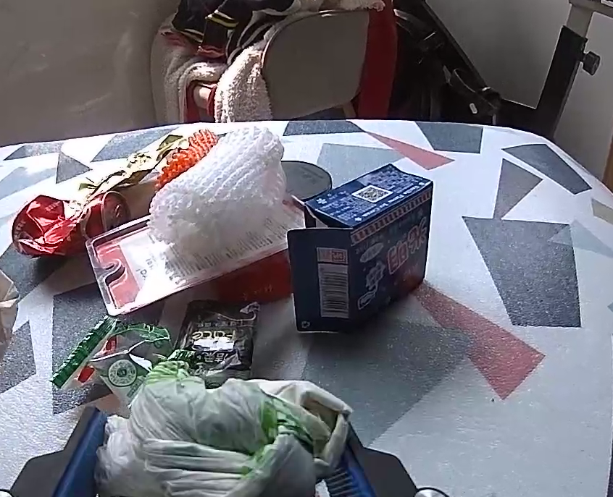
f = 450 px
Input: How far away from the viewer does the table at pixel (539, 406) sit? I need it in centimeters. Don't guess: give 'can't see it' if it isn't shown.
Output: 23.1 centimetres
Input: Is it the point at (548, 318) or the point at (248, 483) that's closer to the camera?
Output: the point at (248, 483)
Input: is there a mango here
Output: no
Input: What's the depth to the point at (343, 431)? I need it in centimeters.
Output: 9.3 centimetres
